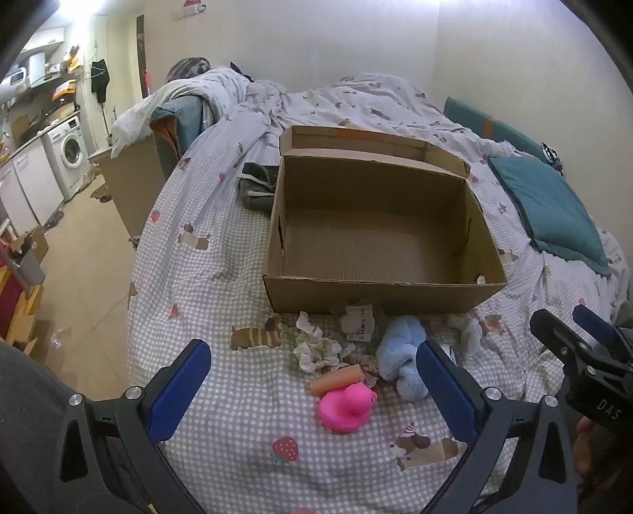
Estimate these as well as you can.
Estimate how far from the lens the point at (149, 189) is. 677 mm
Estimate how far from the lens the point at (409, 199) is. 356 mm
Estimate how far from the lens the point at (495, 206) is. 490 mm
